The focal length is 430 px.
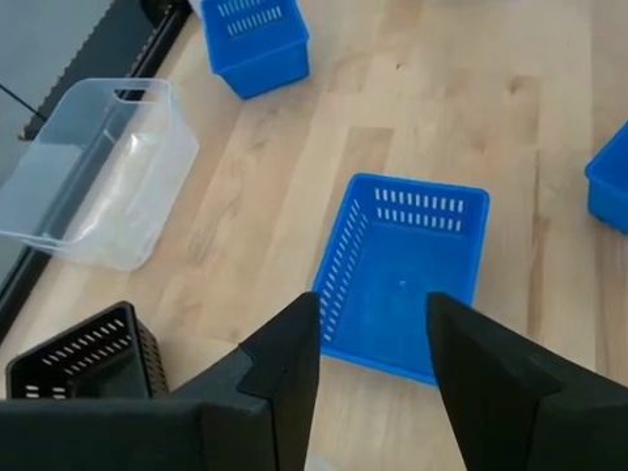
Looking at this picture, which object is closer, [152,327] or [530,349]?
[530,349]

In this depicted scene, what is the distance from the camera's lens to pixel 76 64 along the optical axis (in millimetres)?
2181

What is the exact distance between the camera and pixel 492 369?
0.224 feet

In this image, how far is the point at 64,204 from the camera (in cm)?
48.5

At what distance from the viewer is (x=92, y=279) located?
0.450 meters

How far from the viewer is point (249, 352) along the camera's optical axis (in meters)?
0.072

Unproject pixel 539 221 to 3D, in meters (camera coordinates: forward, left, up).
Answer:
(0.353, -0.194, 0.012)

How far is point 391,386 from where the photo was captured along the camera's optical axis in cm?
32.3

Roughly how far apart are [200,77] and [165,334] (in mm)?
340

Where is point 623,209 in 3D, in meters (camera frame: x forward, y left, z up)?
(0.304, -0.233, 0.019)

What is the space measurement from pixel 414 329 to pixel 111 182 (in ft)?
1.264

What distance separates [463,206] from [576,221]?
0.338ft

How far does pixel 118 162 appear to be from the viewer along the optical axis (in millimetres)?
521

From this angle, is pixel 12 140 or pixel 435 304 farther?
pixel 12 140

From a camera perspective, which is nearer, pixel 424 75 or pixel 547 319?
pixel 547 319

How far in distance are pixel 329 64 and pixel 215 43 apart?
0.140 metres

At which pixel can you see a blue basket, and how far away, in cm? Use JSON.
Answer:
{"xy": [404, 267], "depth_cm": 36.3}

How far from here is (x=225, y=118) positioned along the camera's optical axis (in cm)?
51.3
